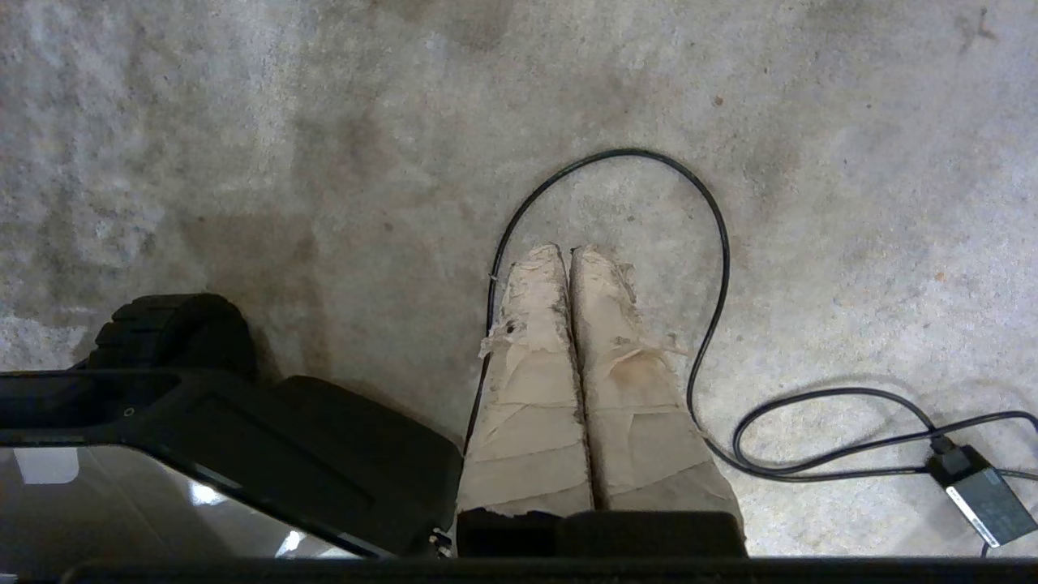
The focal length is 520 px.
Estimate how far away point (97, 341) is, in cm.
39.0
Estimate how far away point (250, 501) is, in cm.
27.1
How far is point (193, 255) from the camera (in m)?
0.479
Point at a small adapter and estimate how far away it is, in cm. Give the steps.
Pixel: (963, 473)
Opposite edges: (958, 506), (998, 473)
Size in pixels = sqrt((998 - 958)^2 + (506 - 473)^2) = 52 px
Real size: about 4.7 cm
Depth = focal length * real size / size in pixels = 520 * 4.7 / 52 = 47.0 cm
